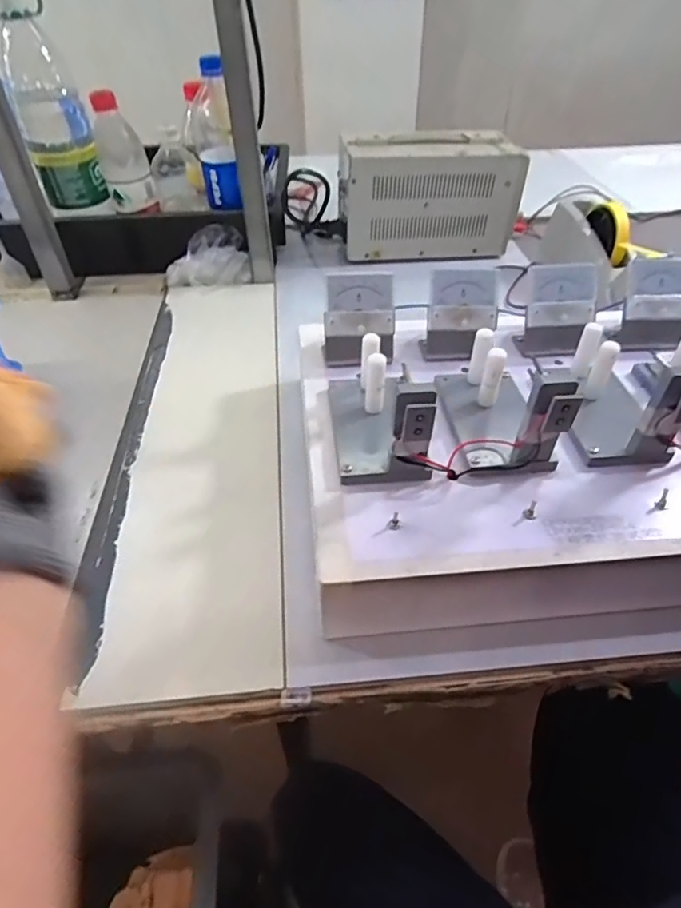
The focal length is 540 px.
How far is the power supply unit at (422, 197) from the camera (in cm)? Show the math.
Edge pixels: (338, 195), (522, 195)
Real span ≈ 27.8 cm
Span in the image = 522 - 338 = 184 px
Depth = focal length · real span / span in the image = 540 · 27.8 / 184 = 81.6 cm
